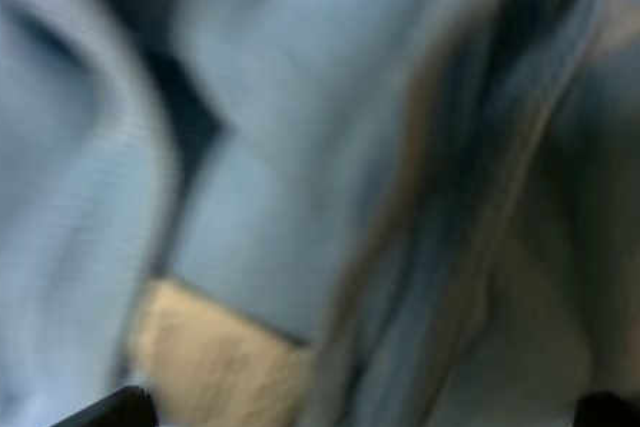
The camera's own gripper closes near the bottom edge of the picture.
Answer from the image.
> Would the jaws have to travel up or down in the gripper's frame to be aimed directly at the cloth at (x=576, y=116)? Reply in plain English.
In the gripper frame, the vertical direction toward the cloth at (x=576, y=116) is up.
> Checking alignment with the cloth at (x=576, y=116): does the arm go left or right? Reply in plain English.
To grasp the cloth at (x=576, y=116), the jaws have to slide right.
